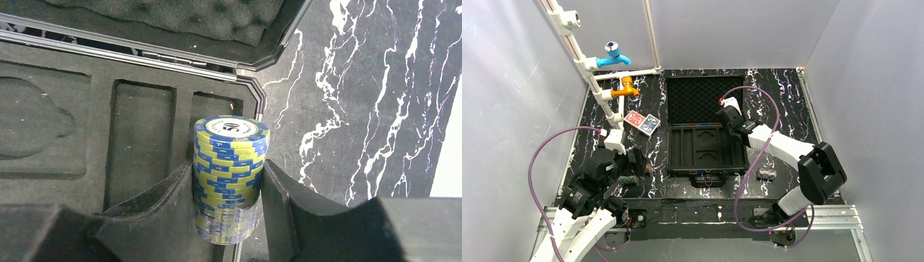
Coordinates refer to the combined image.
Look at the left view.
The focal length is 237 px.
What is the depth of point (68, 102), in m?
0.153
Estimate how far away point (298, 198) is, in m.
0.082
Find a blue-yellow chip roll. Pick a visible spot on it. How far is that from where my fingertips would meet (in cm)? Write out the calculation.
Where the fingertips would meet: pixel (228, 163), depth ≈ 14.9 cm
Blue-yellow chip roll: pixel (230, 158), depth ≈ 11.6 cm
Ahead = object depth − fingertip depth = 11.6 − 14.9 = -3.3 cm
Right of the fingertips ≈ 0.1 cm
Down from the fingertips ≈ -0.7 cm
Total distance = √(ahead² + right² + down²) = √((-3.3)² + 0.1² + (-0.7)²) = 3.4 cm
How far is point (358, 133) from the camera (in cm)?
29.3
